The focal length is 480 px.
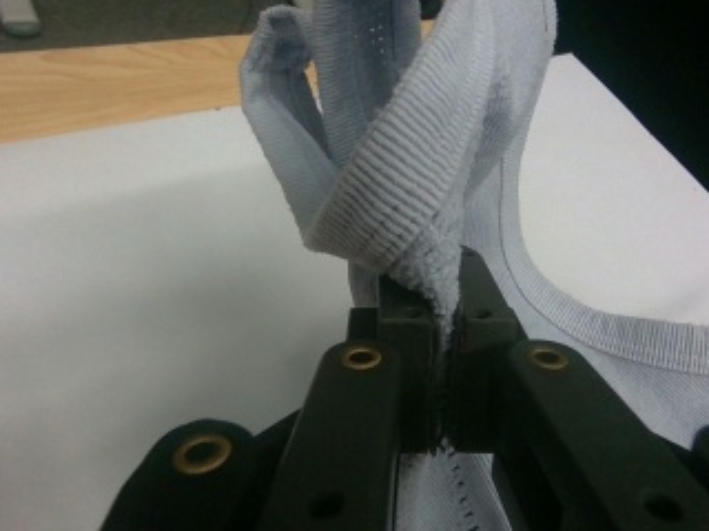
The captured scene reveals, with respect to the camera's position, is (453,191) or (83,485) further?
(83,485)

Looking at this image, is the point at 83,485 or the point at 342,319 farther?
the point at 342,319

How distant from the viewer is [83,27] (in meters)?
1.188

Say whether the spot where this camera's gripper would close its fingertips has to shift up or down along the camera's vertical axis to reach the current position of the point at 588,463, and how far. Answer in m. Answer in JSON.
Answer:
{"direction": "down", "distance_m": 0.020}

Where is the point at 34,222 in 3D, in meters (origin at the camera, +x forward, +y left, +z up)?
(0.250, 0.161, 0.022)

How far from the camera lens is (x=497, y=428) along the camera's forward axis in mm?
79

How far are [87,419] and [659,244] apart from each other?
16.22 inches

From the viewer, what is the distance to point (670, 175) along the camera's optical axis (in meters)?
0.438

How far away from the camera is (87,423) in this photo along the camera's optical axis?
0.688ft

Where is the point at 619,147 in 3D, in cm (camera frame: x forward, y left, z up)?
(44.0, -25.0, 11.2)

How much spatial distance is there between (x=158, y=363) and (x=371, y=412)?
0.194 meters

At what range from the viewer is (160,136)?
300mm

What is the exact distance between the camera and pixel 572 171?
0.400 m

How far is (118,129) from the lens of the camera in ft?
0.967

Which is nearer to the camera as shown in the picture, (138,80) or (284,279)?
(284,279)

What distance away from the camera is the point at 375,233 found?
0.278 feet

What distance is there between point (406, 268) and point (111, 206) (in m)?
0.229

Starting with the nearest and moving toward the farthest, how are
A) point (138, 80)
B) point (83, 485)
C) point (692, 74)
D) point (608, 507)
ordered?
1. point (608, 507)
2. point (83, 485)
3. point (138, 80)
4. point (692, 74)

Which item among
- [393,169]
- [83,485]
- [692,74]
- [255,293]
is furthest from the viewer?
[692,74]

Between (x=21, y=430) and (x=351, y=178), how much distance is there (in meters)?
0.199

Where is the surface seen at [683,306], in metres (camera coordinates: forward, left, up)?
(0.352, -0.252, -0.031)

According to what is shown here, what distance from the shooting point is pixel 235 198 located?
0.291 m

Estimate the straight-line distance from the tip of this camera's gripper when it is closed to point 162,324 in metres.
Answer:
0.172

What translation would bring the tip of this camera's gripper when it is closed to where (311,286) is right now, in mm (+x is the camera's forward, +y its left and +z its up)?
(163, 40, -10)

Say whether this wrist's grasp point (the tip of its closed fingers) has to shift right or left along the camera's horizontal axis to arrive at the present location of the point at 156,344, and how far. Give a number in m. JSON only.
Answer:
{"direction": "left", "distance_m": 0.110}

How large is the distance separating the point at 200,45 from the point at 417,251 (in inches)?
14.42

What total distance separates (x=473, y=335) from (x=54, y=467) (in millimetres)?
196
